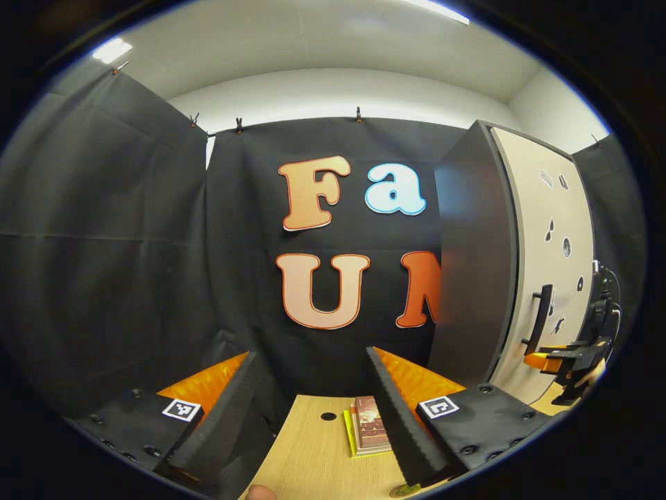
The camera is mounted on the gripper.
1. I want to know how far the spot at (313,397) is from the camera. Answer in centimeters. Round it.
73 centimeters
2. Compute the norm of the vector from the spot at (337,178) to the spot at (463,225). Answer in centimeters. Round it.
52 centimeters
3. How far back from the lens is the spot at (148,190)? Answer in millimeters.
456 millimeters
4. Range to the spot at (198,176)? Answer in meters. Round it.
0.71 meters
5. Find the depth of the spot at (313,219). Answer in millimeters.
802 millimeters
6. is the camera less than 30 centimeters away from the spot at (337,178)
No
